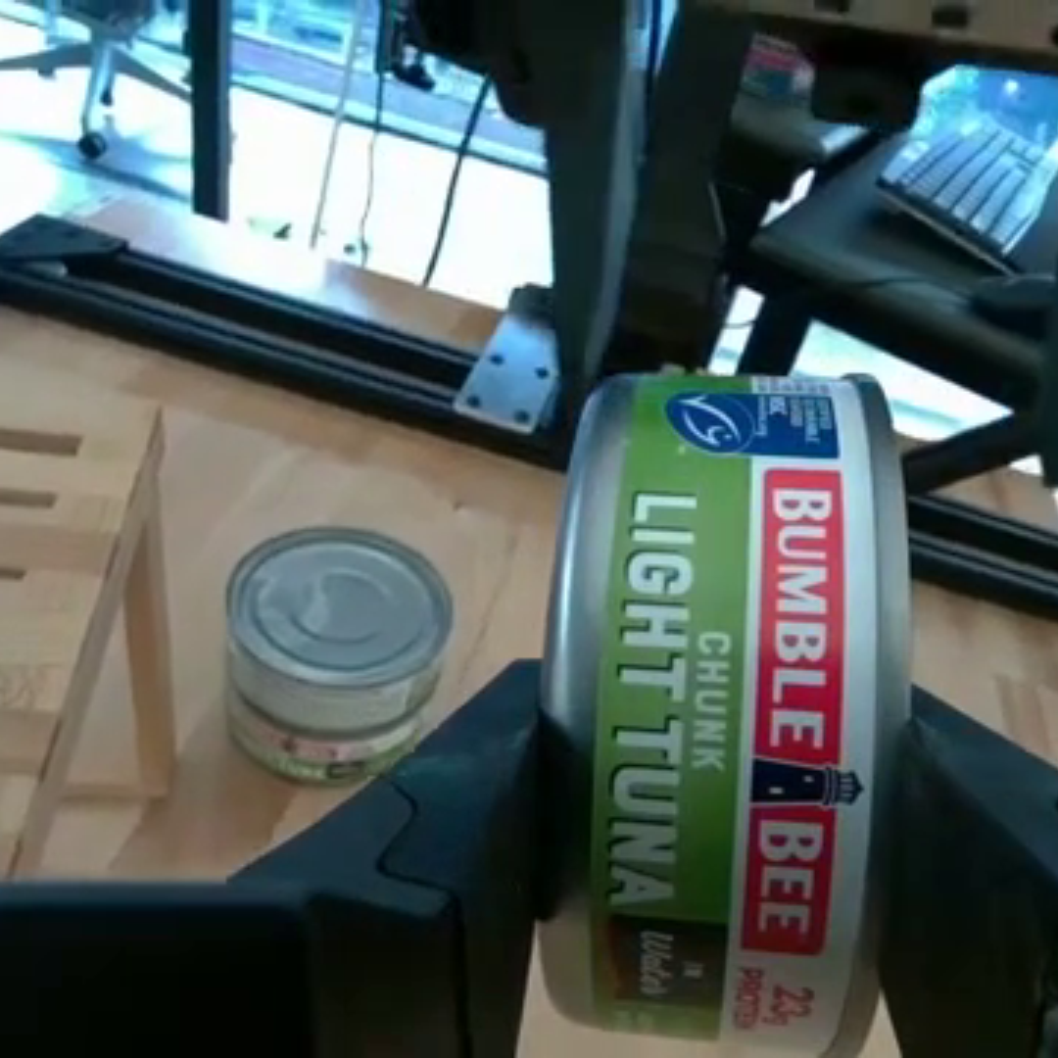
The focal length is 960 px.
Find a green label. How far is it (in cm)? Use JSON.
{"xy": [671, 692], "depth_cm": 8.7}
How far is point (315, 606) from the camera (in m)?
0.36
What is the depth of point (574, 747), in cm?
8.8
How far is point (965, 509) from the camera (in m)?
0.63
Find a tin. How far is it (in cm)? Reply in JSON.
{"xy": [730, 592], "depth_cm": 8.8}
